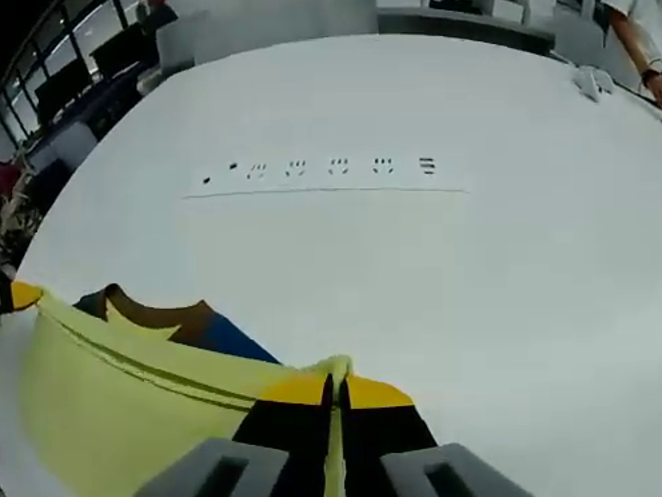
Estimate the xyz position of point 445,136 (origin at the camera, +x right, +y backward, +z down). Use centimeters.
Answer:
(12.4, -27.2, -12.1)

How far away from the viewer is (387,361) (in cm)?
15.6

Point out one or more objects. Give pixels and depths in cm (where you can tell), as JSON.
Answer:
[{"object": "white table", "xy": [422, 246], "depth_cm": 19.7}, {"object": "person", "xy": [635, 6]}, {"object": "garment", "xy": [128, 400], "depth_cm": 14.3}]

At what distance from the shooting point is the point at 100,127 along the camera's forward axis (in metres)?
1.309

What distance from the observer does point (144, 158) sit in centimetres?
35.7

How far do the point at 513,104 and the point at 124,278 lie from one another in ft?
1.752

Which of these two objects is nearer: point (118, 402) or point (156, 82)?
point (118, 402)

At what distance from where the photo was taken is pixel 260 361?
0.485 ft

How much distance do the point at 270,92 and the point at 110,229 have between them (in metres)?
0.316

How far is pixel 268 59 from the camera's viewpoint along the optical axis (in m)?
0.538

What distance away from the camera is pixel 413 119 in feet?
0.973

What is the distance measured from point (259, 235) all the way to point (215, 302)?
6.5 cm

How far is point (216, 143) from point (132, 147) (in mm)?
230

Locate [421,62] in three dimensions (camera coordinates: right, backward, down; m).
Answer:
(0.167, -0.418, -0.344)

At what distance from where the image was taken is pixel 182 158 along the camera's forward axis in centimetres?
32.5

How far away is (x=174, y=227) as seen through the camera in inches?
9.80

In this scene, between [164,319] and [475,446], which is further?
[164,319]

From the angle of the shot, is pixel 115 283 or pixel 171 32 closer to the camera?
pixel 115 283
